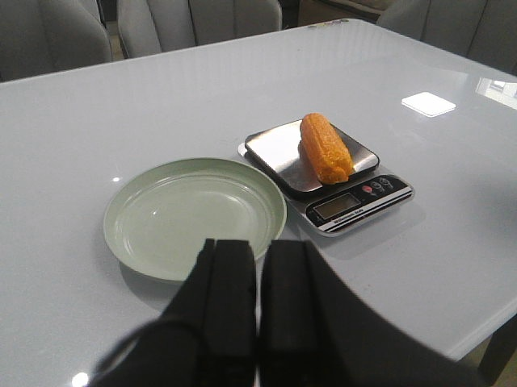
<question>xyz of the corn relative to the camera, in inches, axes x right, y down, z forward.</question>
<answer>(3.0, -1.0, 17.6)</answer>
